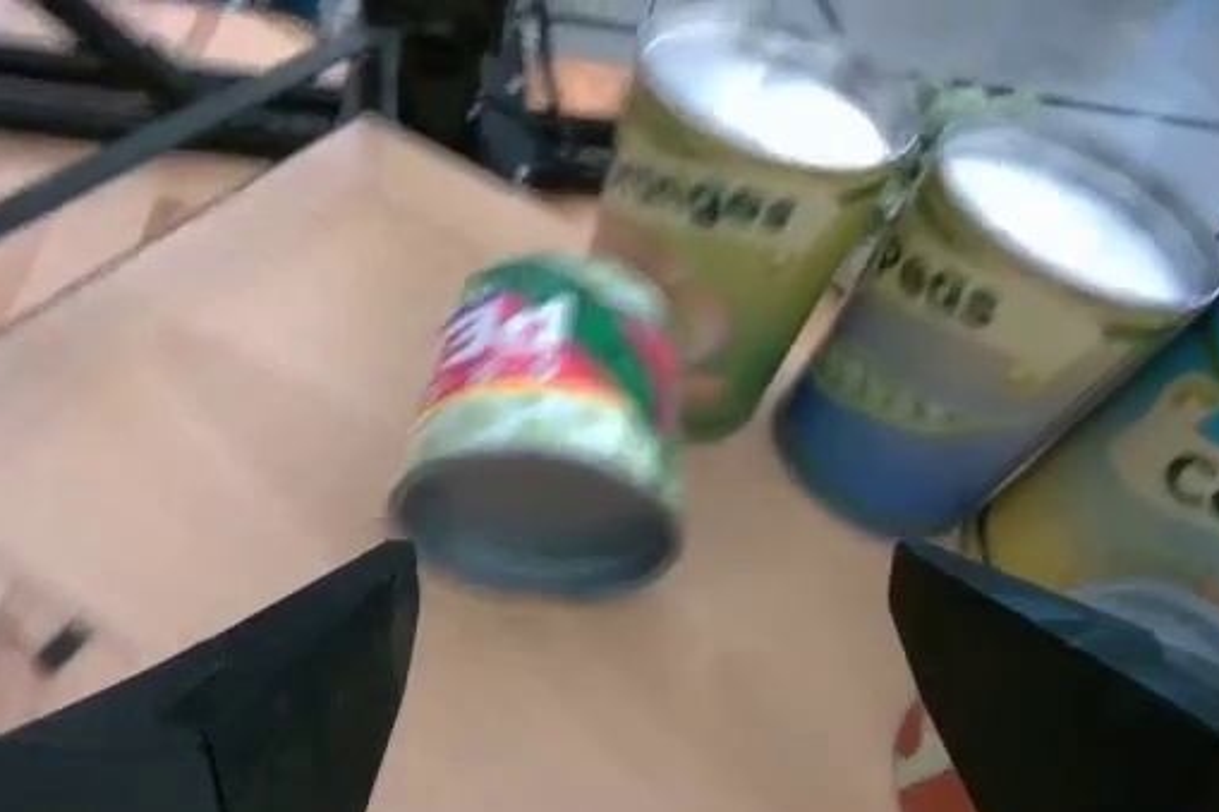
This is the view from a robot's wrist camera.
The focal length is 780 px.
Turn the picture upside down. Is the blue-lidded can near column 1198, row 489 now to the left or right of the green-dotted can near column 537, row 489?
left
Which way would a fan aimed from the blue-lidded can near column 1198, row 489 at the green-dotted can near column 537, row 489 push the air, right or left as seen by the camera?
left
